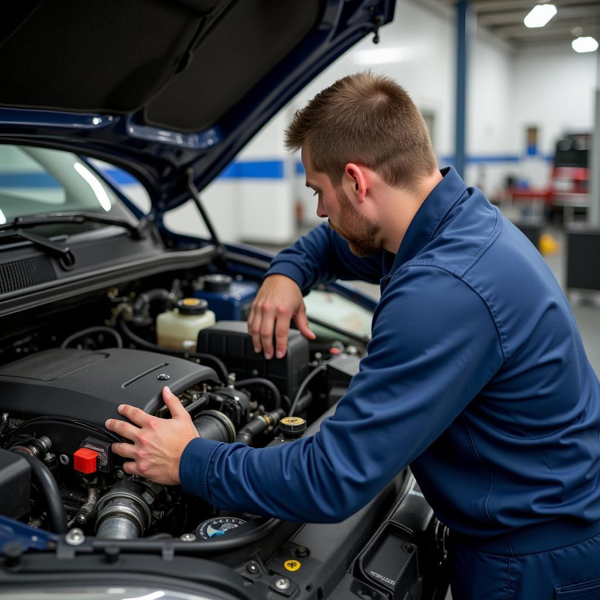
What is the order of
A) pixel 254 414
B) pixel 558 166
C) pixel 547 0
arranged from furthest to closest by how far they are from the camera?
pixel 558 166 → pixel 547 0 → pixel 254 414

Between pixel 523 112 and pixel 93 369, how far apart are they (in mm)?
16664

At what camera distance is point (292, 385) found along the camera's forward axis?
163 cm

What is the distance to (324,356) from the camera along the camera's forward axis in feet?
6.70

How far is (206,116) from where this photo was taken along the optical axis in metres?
2.04

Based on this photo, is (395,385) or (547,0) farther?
(547,0)

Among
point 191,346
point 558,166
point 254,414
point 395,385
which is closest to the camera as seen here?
point 395,385

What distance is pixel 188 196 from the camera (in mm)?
2258

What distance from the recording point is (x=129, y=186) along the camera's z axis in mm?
6652

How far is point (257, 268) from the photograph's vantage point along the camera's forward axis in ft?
7.16

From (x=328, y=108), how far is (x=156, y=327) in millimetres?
965

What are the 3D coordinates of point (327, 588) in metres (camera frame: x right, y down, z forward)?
(0.05, 0.49, 1.06)

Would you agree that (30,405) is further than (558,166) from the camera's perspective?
No

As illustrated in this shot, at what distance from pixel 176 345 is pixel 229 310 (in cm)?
23

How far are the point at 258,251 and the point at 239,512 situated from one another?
1.23m

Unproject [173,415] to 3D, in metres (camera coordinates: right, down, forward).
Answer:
(-0.23, 0.21, 1.14)

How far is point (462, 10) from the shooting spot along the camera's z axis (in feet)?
26.8

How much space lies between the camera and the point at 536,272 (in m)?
1.13

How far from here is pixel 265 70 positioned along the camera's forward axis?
1.94 metres

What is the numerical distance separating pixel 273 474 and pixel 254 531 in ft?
0.41

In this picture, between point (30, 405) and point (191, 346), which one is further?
point (191, 346)

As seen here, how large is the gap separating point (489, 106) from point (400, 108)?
47.3 ft

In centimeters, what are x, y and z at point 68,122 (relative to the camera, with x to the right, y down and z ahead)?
(-62, -48, 167)
